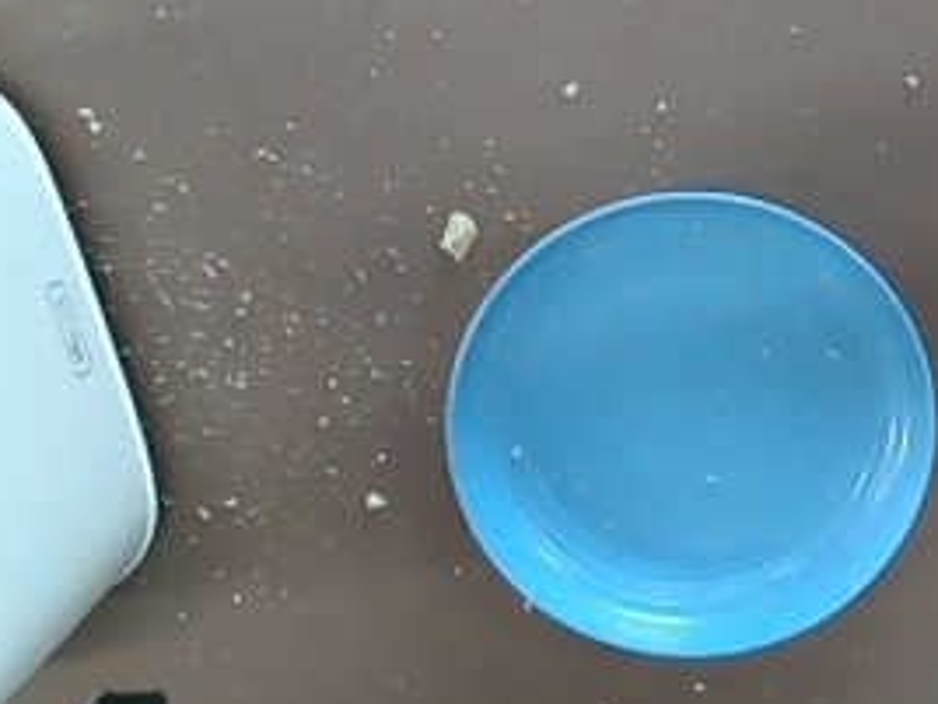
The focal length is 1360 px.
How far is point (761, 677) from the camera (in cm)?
59.4
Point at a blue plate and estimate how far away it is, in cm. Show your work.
Pixel: (694, 418)
Edge pixels: (449, 423), (932, 423)
Size in the image = 932 - 449 = 483 px
Real size ≈ 19.7 cm
Distance from the camera = focal length × real size / size in the image = 1360 × 19.7 / 483 = 55.5 cm
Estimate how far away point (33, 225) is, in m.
0.514
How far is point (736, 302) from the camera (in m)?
0.556
